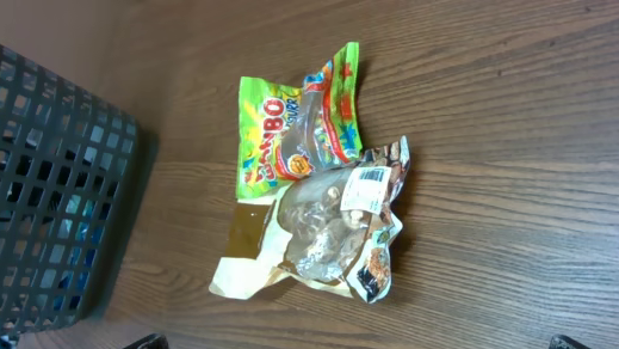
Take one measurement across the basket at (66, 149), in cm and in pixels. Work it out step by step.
Actual span: about 35.6 cm
Opposite edges: (66, 80), (66, 325)
Span in the image = 325 - 80 = 245 px
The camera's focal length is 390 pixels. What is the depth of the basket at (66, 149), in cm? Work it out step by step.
Distance from the camera = focal length * actual span / span in the image = 390 * 35.6 / 245 = 56.7 cm
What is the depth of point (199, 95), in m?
0.62
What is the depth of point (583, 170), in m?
0.29
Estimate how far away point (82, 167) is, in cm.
55.6
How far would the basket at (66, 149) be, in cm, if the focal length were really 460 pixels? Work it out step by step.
Distance from the camera = focal length * actual span / span in the image = 460 * 35.6 / 245 = 66.8 cm
